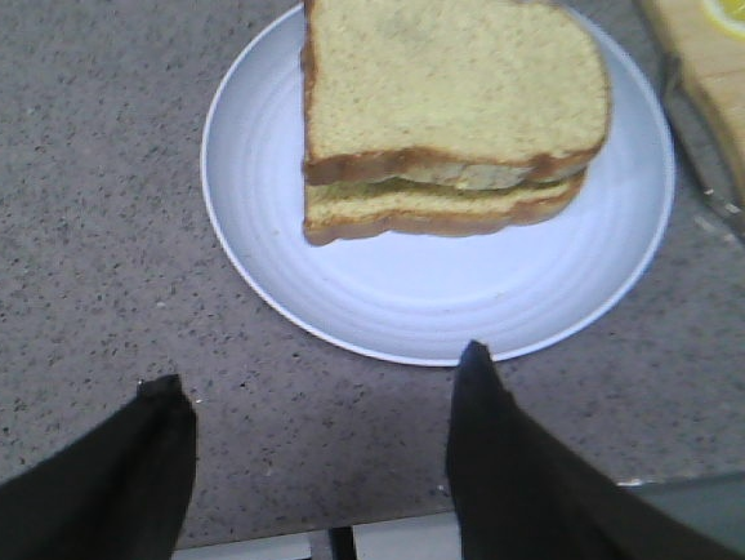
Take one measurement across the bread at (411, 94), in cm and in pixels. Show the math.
Physical size: about 13.9 cm
Edges: (304, 94), (609, 94)
Size in the image = 609 - 304 = 305 px
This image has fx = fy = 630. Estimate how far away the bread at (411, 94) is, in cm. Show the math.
Distance = focal length * physical size / size in the image = 630 * 13.9 / 305 = 28.7 cm
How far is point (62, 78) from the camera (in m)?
0.380
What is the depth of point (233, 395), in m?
0.297
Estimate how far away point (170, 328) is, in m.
0.313
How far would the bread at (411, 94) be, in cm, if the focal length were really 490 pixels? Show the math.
Distance = focal length * physical size / size in the image = 490 * 13.9 / 305 = 22.3 cm
